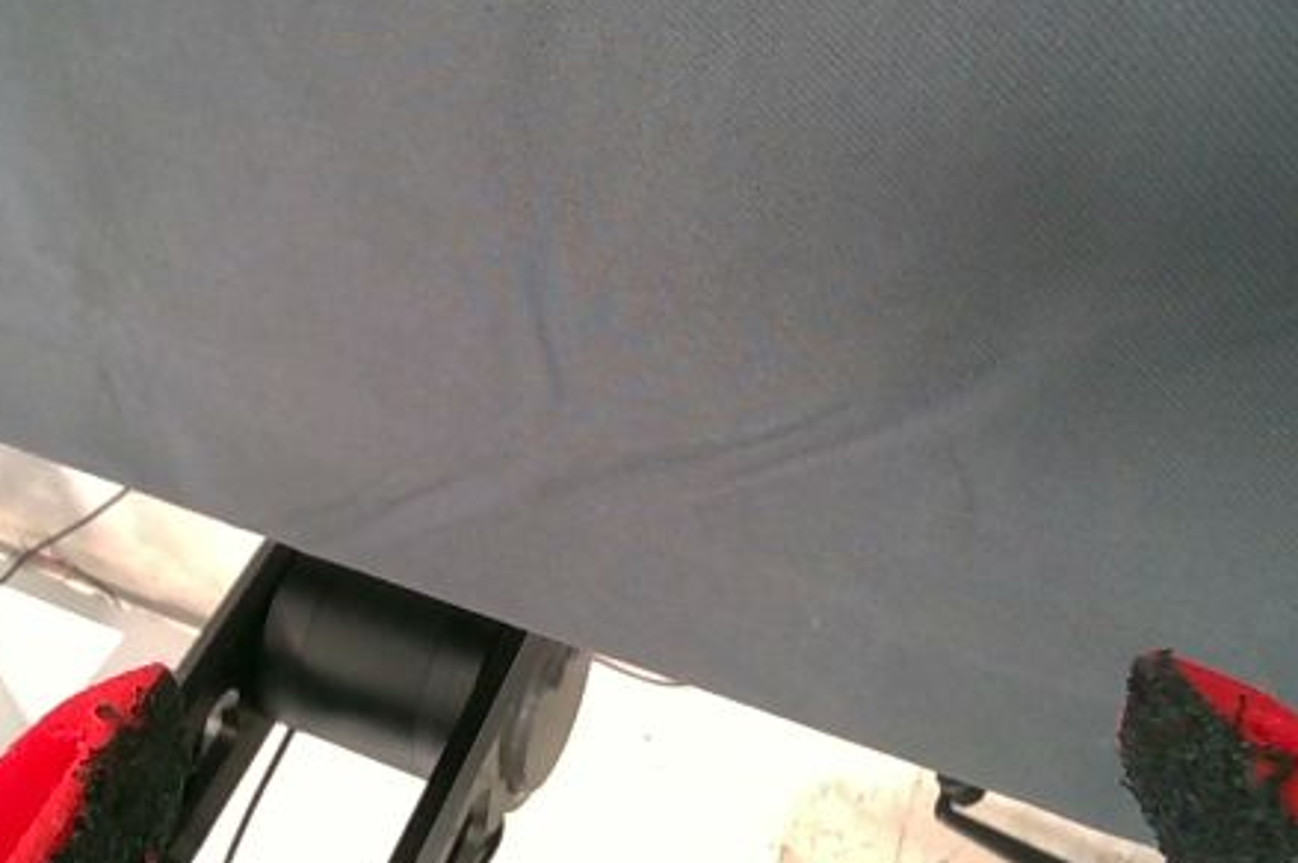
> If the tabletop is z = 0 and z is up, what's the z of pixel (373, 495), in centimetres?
0.0 cm
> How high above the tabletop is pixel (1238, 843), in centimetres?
10.3 cm
